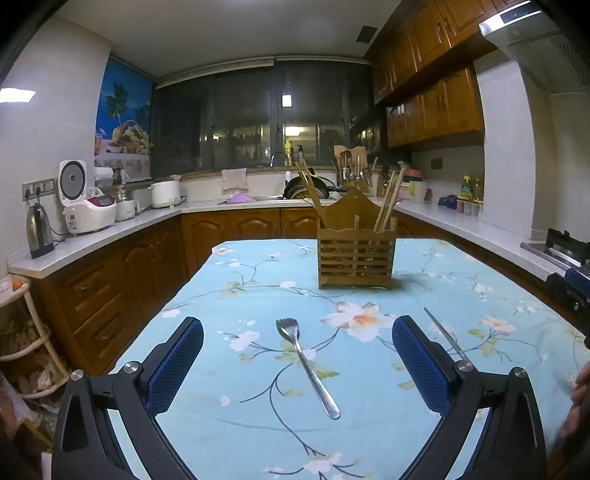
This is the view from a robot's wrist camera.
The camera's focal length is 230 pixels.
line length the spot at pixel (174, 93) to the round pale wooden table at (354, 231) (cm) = can't see any round pale wooden table
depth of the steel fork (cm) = 23.9
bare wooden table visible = no
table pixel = (235, 403)
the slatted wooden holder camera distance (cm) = 40.4
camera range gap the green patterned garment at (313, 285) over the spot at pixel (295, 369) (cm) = green patterned garment not found
